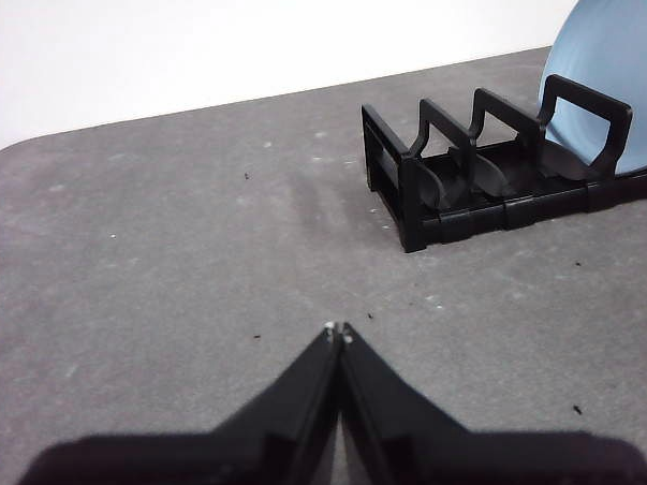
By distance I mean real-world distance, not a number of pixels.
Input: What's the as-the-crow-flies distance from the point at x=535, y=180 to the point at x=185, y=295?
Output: roughly 29 cm
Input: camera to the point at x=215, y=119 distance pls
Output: It's about 70 cm away.
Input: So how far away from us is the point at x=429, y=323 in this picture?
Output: I'd estimate 30 cm.
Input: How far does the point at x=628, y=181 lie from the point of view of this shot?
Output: That's 37 cm.
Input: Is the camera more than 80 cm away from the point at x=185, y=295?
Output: No
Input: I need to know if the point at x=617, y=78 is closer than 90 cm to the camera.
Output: Yes
